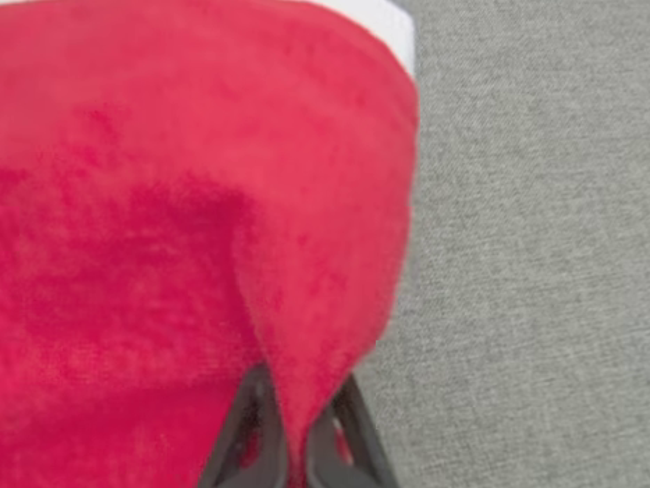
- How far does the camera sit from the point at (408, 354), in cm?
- About 14.8 centimeters from the camera.
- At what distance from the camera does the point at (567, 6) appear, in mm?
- Close to 198 millimeters.
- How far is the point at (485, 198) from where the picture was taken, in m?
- 0.167 meters or so.
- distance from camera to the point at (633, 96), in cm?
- It's about 18.7 centimeters away.
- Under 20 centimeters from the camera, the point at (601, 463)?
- Yep
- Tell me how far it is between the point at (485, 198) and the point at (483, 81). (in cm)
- They're about 3.4 centimeters apart.
